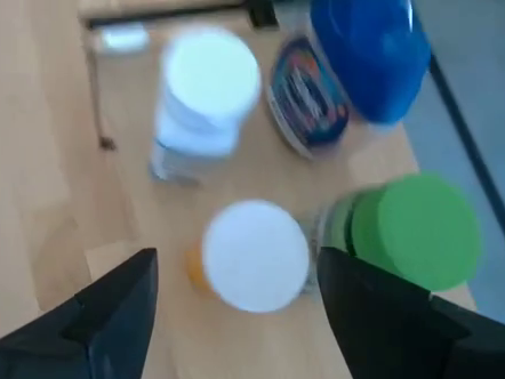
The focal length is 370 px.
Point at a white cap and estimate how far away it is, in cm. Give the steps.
Position in the image: (254, 241)
Opposite edges: (255, 200), (255, 312)
Span in the image = 312 - 200 = 112 px
Physical span ≈ 4.4 cm
Depth = focal length * physical span / span in the image = 370 * 4.4 / 112 = 14.5 cm
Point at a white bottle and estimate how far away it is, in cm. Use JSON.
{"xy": [210, 73], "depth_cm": 14.0}
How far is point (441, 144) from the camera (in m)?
1.393
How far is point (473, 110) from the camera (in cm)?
146.6
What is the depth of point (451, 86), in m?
1.480
